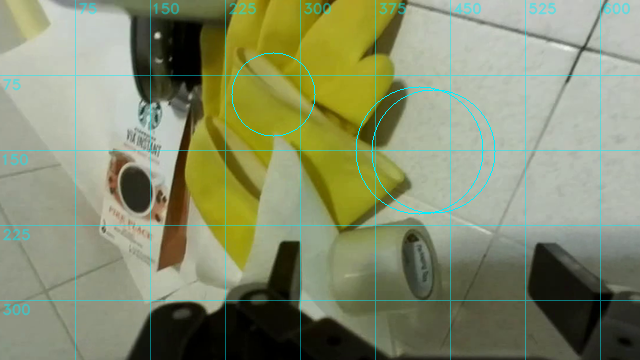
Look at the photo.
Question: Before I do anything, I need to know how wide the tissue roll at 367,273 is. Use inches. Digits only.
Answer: 2.8

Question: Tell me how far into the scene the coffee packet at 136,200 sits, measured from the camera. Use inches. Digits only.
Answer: 15.4

